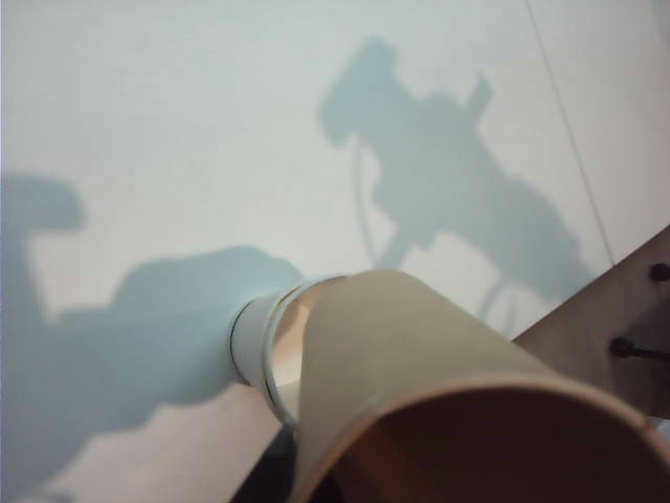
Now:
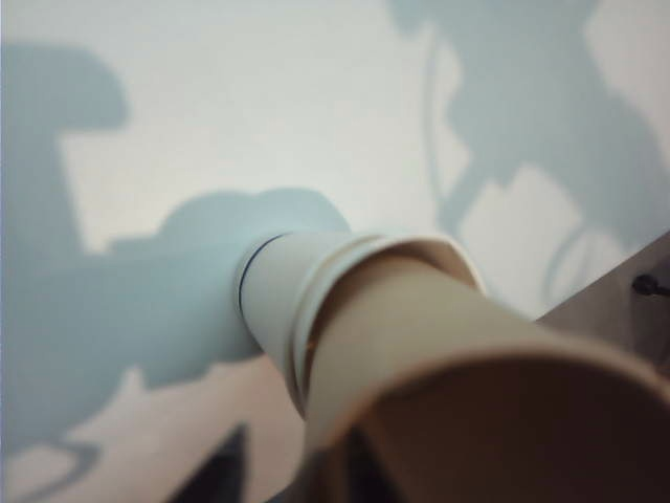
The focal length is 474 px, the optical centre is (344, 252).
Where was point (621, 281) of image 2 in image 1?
[598, 345]
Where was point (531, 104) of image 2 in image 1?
[440, 186]
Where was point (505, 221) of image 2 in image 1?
[431, 276]
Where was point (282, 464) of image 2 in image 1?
hidden
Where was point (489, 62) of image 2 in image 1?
[402, 158]
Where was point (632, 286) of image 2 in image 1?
[609, 350]
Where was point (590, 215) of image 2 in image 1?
[504, 269]
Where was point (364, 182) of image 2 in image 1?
[311, 250]
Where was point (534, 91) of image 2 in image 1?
[441, 177]
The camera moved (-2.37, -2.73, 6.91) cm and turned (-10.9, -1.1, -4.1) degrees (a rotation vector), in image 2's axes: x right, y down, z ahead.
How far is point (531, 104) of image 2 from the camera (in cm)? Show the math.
Match in image 1: (440, 186)
Lens distortion: small
Corrected for the turn = (440, 186) rotated by (10.9, 1.1, 4.1) degrees = (462, 98)
Shift in x = 462 - 531 = -69 px
Pixels from centre = 462 - 344 = 118 px
Depth = (focal length * move right - pixels from centre * move ahead) / shift = (474 * (-2.37) - 118 * 6.91) / (-69) = (-1123.38 - 815.38) / (-69) = -1938.76 / (-69) = 28.1 cm
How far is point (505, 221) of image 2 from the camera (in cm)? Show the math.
Match in image 1: (431, 276)
Lens distortion: small
Corrected for the turn = (431, 276) rotated by (10.9, 1.1, 4.1) degrees = (442, 192)
Shift in x = 442 - 505 = -63 px
Pixels from centre = 442 - 344 = 98 px
Depth = (focal length * move right - pixels from centre * move ahead) / shift = (474 * (-2.37) - 98 * 6.91) / (-63) = (-1123.38 - 677.18) / (-63) = -1800.56 / (-63) = 28.6 cm
